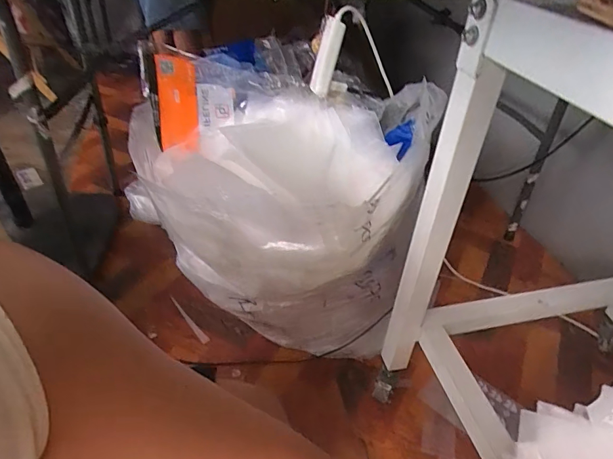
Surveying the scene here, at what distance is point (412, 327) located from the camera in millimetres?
782

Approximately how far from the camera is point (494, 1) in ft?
1.451

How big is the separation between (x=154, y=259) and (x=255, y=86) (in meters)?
0.696

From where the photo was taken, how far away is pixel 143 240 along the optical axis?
4.314ft

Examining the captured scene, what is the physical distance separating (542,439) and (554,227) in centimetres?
92.4

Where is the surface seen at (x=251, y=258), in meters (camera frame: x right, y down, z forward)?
(-0.086, 0.045, 0.675)

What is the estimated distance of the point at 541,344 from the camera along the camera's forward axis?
1.026 meters

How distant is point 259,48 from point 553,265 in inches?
40.85

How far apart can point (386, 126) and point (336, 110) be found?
103mm

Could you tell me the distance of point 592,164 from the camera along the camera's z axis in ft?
3.554

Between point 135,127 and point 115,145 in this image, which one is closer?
point 135,127

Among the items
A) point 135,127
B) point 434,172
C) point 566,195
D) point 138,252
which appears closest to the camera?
point 434,172

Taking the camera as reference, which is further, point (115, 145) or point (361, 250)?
point (115, 145)

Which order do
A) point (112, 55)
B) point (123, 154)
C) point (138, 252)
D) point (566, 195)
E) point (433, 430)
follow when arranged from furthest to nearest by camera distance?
1. point (112, 55)
2. point (123, 154)
3. point (138, 252)
4. point (566, 195)
5. point (433, 430)

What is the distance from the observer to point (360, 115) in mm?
839

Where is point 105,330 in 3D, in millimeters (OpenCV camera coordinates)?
(-117, 59, 250)

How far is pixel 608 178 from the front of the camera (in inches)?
42.20

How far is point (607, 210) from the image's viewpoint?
1.112 meters

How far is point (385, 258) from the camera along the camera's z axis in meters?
0.824

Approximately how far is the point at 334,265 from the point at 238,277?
0.177 metres

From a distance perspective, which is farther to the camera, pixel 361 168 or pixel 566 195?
pixel 566 195

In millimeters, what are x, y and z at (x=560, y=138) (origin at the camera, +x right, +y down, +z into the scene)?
(651, -233, 1096)

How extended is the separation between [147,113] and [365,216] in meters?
0.482
